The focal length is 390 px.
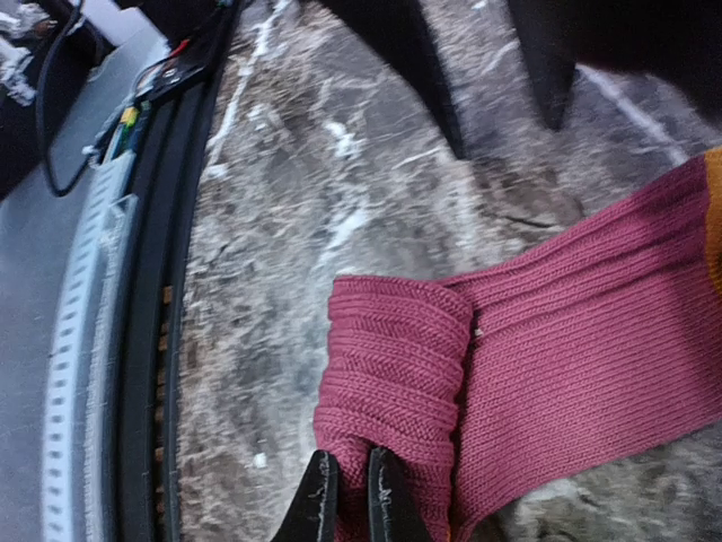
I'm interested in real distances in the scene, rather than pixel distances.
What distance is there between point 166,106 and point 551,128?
0.890ft

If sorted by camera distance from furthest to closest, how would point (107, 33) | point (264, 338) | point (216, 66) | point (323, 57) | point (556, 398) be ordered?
point (107, 33), point (216, 66), point (323, 57), point (264, 338), point (556, 398)

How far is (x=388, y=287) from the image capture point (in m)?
0.101

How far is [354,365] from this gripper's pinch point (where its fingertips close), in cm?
2.9

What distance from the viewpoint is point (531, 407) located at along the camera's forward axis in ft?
0.297

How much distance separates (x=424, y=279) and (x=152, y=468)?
0.139 metres

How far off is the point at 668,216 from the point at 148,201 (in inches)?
9.98

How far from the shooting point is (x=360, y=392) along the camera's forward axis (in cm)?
9.0

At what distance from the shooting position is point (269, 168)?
0.176 meters

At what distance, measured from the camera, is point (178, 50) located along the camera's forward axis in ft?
0.929

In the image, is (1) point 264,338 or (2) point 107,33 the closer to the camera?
(1) point 264,338

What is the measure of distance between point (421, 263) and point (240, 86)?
179mm

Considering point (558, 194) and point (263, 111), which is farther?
point (263, 111)

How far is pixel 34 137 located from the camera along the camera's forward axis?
37.3 centimetres

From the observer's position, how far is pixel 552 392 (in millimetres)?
89

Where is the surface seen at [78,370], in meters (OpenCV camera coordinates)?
(-0.152, 0.056, 0.175)

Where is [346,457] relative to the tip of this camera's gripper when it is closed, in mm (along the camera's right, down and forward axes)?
(-1, -8, -9)

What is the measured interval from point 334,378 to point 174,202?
0.156 m

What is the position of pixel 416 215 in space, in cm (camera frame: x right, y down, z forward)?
(2.4, -2.0, 13.5)

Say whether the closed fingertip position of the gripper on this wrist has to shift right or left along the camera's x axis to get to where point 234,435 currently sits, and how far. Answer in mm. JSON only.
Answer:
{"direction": "left", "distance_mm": 43}

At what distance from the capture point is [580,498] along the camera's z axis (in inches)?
3.13

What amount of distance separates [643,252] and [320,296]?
10.7cm

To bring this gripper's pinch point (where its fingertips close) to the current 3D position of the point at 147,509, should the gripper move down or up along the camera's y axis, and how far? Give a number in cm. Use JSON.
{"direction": "down", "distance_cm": 5.0}

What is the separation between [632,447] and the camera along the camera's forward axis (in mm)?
76

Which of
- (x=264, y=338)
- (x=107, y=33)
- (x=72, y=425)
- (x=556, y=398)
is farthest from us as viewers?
(x=107, y=33)

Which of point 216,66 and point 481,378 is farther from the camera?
point 216,66

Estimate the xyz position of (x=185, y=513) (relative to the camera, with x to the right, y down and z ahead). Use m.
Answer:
(-0.065, 0.095, 0.122)
